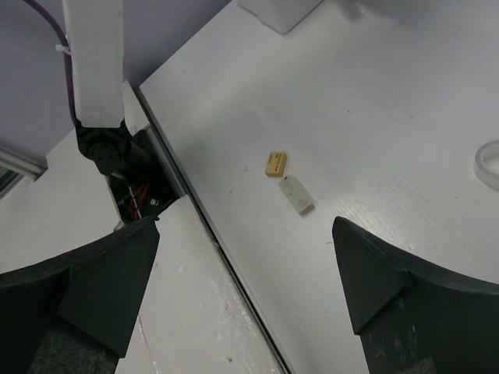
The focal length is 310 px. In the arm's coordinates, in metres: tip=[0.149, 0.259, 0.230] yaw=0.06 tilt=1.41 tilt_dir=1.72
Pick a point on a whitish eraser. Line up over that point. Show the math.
Whitish eraser: at (296, 194)
Where the gripper would land: (345, 294)
Offset right in the image ≈ -0.042 m
Offset up in the image ≈ 0.121 m
Image right, in the arm's axes = (cos(yaw), sin(yaw)) = (cos(0.06), sin(0.06)) = (0.998, 0.060)
Image up, in the arm's axes = (-sin(yaw), cos(yaw)) = (-0.060, 0.998)
Move = offset right × image right + offset up × image up = -0.042 × (0.998, 0.060) + 0.121 × (-0.060, 0.998) = (-0.049, 0.118) m
New position = tip + move = (0.149, 0.259) + (-0.049, 0.118) = (0.100, 0.377) m
Distance to move = √((-0.049)² + 0.118²) = 0.128 m
Lined up before the move (within 0.02 m)? 0.128 ≥ 0.02, so no
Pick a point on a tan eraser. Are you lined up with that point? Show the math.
Tan eraser: at (274, 163)
Where the gripper would land: (345, 294)
Offset right in the image ≈ -0.069 m
Offset up in the image ≈ 0.172 m
Image right, in the arm's axes = (cos(yaw), sin(yaw)) = (cos(0.06), sin(0.06)) = (0.998, 0.060)
Image up, in the arm's axes = (-sin(yaw), cos(yaw)) = (-0.060, 0.998)
Move = offset right × image right + offset up × image up = -0.069 × (0.998, 0.060) + 0.172 × (-0.060, 0.998) = (-0.079, 0.168) m
New position = tip + move = (0.149, 0.259) + (-0.079, 0.168) = (0.070, 0.427) m
Distance to move = √((-0.079)² + 0.168²) = 0.186 m
Lined up (within 0.02 m)? 0.186 ≥ 0.02, so no
